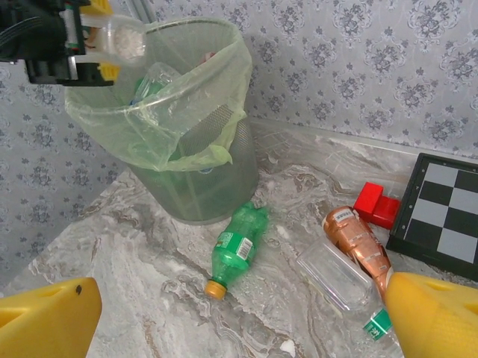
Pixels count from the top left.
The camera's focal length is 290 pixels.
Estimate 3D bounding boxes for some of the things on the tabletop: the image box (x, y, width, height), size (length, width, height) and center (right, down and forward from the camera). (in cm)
1. green plastic bottle: [205, 201, 63, 99], [16.1, 5.3, 6.2], [0.1, 11.5, 46.4] cm

